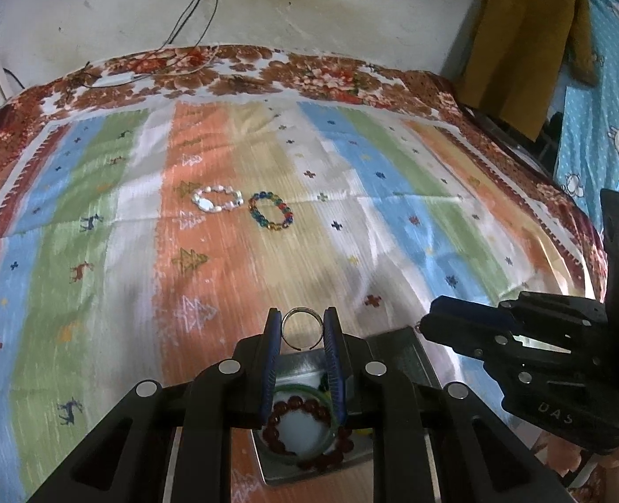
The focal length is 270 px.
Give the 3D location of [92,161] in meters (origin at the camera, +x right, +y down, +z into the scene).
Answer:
(-0.386, -0.162, 0.350)

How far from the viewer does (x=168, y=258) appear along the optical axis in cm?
27.2

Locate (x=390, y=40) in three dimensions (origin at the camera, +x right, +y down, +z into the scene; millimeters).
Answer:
(361, -913, 880)

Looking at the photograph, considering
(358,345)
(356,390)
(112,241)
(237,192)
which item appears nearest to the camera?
(356,390)

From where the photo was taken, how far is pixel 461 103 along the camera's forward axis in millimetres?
940

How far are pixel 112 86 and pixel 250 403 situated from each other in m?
0.927

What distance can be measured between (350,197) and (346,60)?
0.843 metres

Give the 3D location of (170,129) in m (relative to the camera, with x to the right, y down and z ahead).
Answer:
(-0.272, -0.240, 0.446)

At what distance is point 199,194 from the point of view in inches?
13.75

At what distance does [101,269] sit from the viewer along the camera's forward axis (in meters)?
0.238

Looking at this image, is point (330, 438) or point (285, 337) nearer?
point (330, 438)

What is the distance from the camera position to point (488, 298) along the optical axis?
1.099 feet

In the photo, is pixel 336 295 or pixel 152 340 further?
pixel 336 295

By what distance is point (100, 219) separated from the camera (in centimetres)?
27.9

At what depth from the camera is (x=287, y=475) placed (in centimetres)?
16.0

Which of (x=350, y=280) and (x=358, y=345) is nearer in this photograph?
(x=358, y=345)

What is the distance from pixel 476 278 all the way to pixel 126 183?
550mm

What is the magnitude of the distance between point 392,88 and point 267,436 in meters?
1.106

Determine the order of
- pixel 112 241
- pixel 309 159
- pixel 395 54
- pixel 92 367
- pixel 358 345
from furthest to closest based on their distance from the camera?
pixel 395 54, pixel 309 159, pixel 112 241, pixel 92 367, pixel 358 345

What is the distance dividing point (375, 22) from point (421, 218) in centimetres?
96.9

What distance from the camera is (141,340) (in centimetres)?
20.4

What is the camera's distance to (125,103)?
1.658ft

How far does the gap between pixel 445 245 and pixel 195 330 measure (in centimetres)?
37.1
